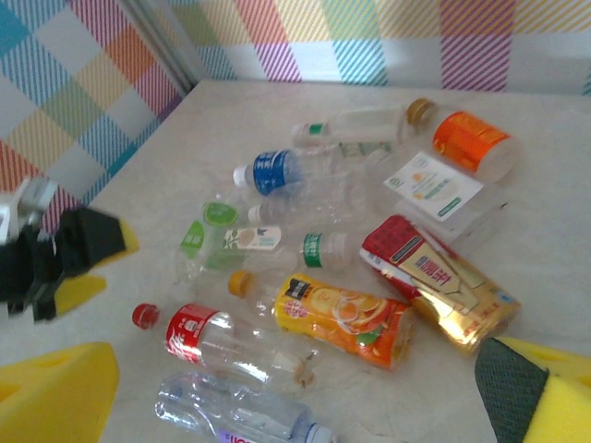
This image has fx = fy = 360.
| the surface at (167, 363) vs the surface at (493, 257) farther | surface at (167, 363) |
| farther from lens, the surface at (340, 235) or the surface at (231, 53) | surface at (231, 53) |
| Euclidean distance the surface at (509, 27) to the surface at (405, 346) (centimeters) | 40.5 |
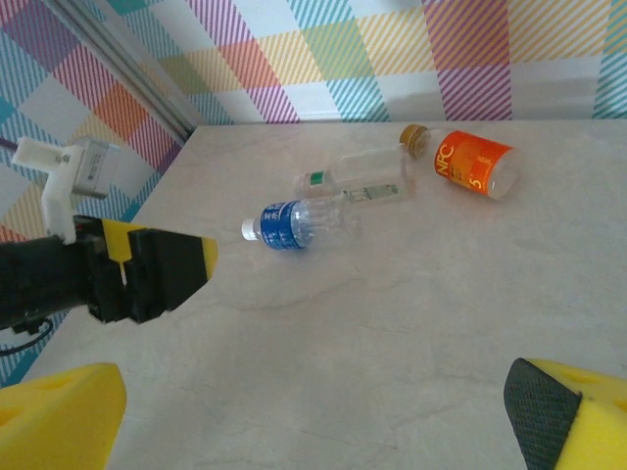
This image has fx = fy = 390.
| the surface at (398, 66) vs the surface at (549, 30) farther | surface at (398, 66) |
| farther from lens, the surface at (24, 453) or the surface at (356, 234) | surface at (356, 234) |
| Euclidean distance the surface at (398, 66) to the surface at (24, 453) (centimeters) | 55.4 |
